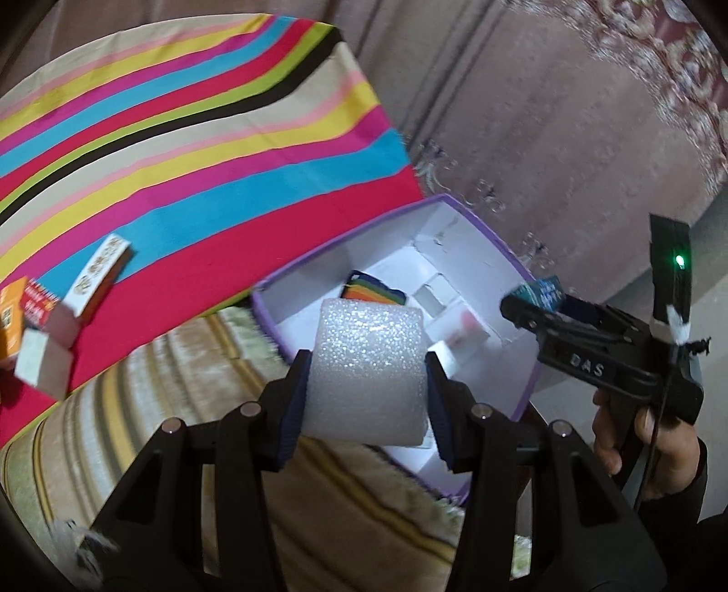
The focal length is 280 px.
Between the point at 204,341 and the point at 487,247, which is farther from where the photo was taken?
the point at 487,247

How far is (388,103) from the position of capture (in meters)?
0.784

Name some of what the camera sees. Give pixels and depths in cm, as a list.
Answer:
- white foam block (367, 371): 11.3 cm
- striped cloth (181, 150): 26.5 cm

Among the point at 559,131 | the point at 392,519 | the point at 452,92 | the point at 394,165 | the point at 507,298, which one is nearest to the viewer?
the point at 392,519

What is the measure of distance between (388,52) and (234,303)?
0.773 m

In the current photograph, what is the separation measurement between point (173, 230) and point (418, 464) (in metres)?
0.354

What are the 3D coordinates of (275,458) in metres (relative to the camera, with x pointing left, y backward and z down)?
(0.025, -0.062, 0.047)

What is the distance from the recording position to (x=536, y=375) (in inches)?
10.24

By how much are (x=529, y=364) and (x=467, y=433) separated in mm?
276

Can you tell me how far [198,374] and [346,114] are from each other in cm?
39.8

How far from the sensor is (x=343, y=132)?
38.0 cm

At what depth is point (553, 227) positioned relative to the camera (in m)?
0.759

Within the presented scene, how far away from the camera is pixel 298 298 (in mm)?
290

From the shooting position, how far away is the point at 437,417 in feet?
0.285

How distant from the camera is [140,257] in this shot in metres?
0.183

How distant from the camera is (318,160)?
330mm

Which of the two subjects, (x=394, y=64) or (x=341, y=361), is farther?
(x=394, y=64)

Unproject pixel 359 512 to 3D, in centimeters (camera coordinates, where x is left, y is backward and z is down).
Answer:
(0.4, -9.5, 10.2)
